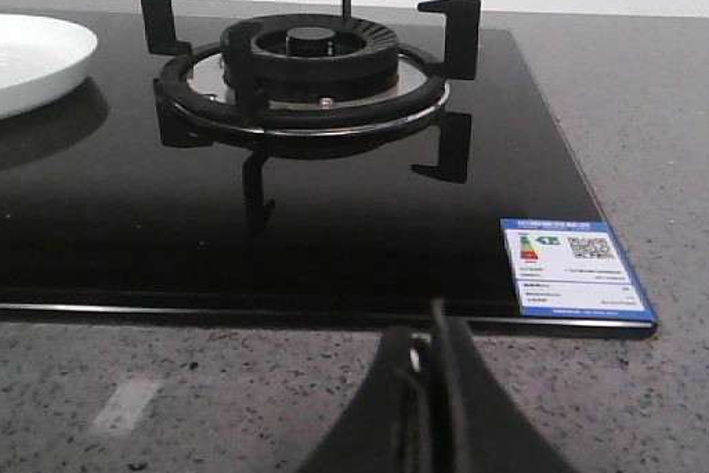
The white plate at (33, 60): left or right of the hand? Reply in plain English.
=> To bring the tool in line with the white plate at (33, 60), nudge it left.
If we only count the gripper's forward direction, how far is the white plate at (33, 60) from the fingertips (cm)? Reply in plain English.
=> Looking down the gripper's axis, the fingertips are behind the white plate at (33, 60) by 34.3 cm.
